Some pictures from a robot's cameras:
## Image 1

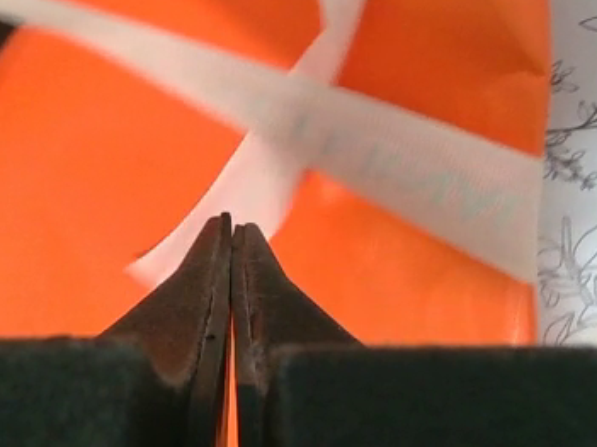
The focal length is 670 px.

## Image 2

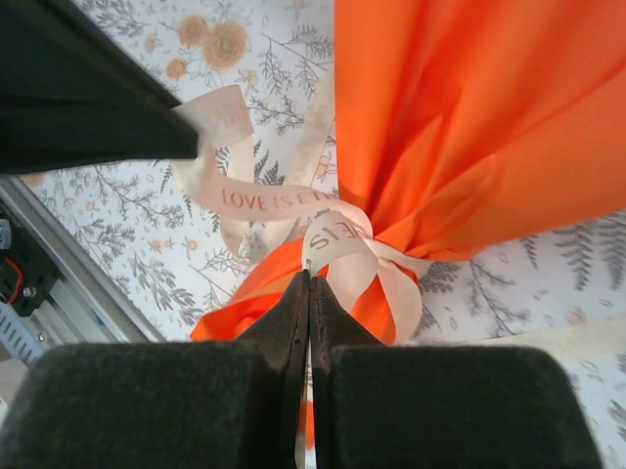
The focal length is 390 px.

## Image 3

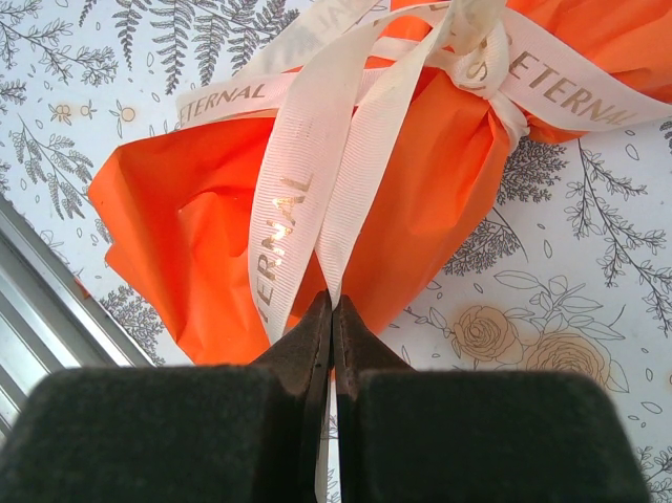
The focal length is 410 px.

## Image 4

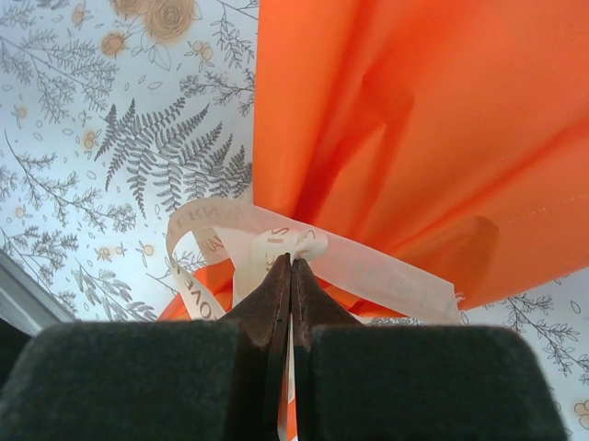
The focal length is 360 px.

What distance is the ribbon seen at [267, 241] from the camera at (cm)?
17.6 centimeters

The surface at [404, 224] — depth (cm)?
19.2 centimeters

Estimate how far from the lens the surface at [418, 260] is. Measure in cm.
17.7 centimeters

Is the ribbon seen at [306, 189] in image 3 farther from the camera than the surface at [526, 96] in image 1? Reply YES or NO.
NO

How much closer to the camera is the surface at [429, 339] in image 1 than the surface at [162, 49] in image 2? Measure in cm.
21.1 centimeters

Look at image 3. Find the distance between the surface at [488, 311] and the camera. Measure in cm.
20.0 centimeters

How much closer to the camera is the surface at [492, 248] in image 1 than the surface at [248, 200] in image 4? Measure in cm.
12.3 centimeters

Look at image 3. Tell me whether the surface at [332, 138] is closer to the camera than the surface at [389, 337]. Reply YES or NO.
YES

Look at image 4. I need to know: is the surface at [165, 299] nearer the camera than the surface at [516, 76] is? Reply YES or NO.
NO

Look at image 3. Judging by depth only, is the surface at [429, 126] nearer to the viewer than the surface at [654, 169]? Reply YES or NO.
YES

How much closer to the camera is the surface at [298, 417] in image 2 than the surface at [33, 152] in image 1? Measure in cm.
15.9 centimeters

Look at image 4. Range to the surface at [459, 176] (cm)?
18.5 centimeters

